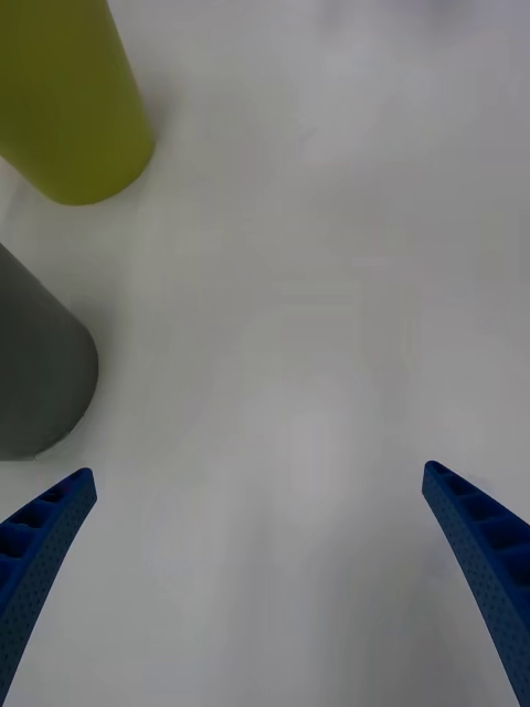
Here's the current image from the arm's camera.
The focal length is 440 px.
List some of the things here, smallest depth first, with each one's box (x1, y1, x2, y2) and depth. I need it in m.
1. dark gray cup: [0, 245, 98, 460], 0.340 m
2. yellow-green cup: [0, 0, 153, 204], 0.404 m

